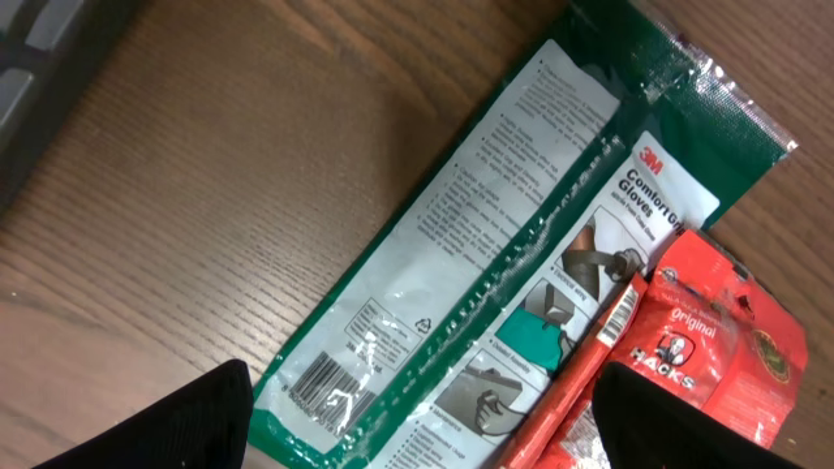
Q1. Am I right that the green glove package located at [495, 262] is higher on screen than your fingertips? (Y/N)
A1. Y.

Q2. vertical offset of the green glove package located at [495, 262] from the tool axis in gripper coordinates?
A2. Shift 3.4 centimeters down.

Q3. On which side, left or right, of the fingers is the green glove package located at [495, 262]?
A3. Right, as far as I can tell.

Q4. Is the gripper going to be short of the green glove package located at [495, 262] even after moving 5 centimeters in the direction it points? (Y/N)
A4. Y

